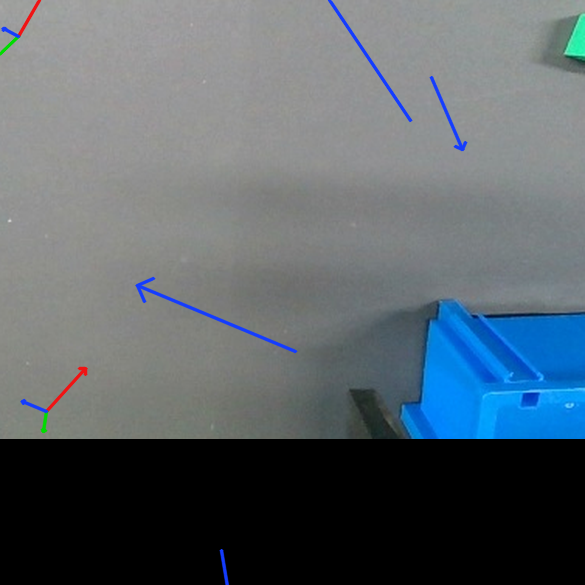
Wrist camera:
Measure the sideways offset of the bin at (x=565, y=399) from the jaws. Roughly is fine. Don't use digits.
Two hundred seventy-one millimetres to the right
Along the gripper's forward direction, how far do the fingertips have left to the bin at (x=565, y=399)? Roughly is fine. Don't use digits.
Two hundred sixty-eight millimetres
